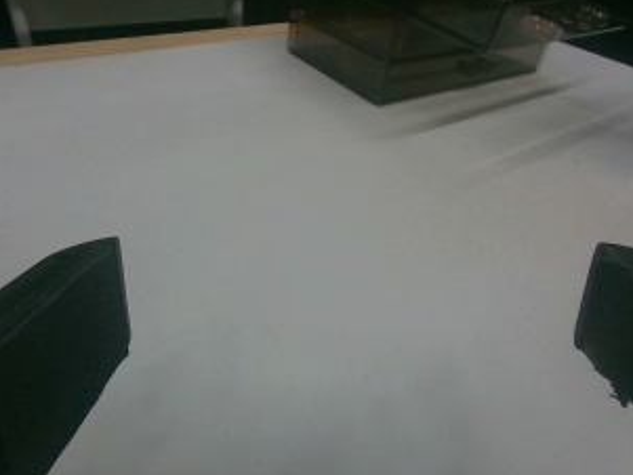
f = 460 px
A string stretched from pixel column 167, row 101 to pixel column 617, row 19 would measure 34.1 cm.
Along the camera's viewing axis, pixel column 539, row 457 is 15.8 cm out.
Relative to the camera, pixel column 167, row 101 sits at a depth of 33.0 cm.
